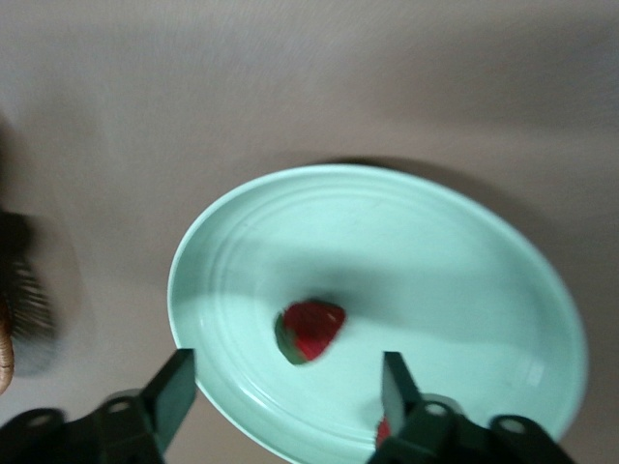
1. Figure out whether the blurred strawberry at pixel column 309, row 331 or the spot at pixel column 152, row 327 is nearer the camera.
The blurred strawberry at pixel column 309, row 331.
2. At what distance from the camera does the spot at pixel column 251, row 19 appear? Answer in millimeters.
~155 mm.
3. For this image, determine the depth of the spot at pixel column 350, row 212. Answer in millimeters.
~174 mm.
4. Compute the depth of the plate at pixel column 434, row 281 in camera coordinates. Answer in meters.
~0.178 m.
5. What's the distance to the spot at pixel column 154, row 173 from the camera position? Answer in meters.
~0.202 m.
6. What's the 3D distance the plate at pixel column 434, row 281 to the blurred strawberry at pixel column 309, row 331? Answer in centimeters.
~6.5 cm.
